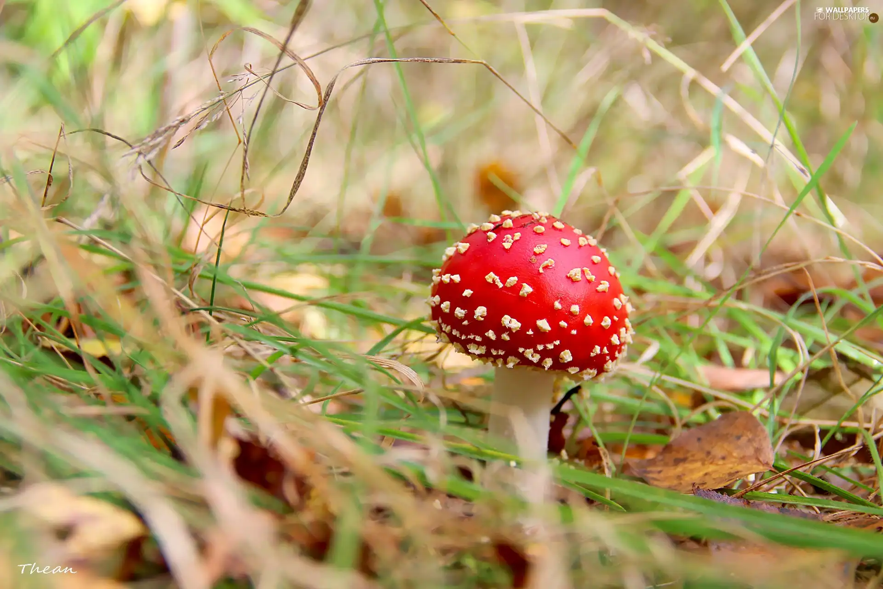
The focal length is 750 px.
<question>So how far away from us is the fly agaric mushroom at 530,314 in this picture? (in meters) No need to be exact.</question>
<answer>Around 0.25 meters.</answer>
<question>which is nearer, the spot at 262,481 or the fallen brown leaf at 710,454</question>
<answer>The spot at 262,481 is closer.</answer>
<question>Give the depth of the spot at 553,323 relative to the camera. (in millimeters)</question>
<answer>Close to 248 millimeters.</answer>
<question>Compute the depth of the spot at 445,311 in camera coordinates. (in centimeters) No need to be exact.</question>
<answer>The depth is 26 centimeters.</answer>
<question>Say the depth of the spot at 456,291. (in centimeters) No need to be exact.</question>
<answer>The depth is 26 centimeters.</answer>
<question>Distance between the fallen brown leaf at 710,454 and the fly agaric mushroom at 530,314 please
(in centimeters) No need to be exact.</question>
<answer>The distance is about 8 centimeters.</answer>
